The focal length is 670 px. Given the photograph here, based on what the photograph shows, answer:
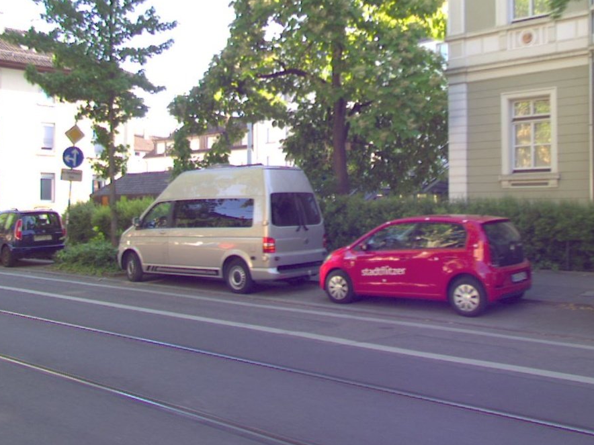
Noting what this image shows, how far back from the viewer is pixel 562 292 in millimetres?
11228

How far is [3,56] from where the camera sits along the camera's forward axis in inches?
1537

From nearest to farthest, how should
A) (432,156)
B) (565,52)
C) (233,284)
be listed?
(233,284) < (565,52) < (432,156)

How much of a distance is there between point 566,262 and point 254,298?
685 centimetres

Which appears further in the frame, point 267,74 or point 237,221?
point 267,74

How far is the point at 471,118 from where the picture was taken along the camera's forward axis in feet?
55.5

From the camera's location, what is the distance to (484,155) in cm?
1674

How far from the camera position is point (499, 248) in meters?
9.99

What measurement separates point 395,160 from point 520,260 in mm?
14108

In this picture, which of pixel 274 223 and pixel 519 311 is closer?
pixel 519 311

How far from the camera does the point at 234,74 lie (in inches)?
709

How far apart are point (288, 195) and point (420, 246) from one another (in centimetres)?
338

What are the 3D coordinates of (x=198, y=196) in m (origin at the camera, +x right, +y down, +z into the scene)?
(-1.99, -0.51, 13.72)

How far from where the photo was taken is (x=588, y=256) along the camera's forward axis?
13.7m

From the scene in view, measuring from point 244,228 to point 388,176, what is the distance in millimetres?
12837

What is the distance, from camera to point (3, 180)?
39.3m

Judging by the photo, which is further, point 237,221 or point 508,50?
point 508,50

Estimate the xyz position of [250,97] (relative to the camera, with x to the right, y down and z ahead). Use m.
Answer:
(-1.48, -3.95, 21.72)

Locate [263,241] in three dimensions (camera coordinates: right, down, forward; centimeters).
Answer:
(-62, 35, 1241)

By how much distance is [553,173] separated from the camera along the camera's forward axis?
50.7ft

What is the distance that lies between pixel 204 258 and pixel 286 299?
234 cm

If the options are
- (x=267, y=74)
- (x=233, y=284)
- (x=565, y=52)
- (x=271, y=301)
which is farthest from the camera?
(x=267, y=74)

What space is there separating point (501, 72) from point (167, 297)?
9.84m
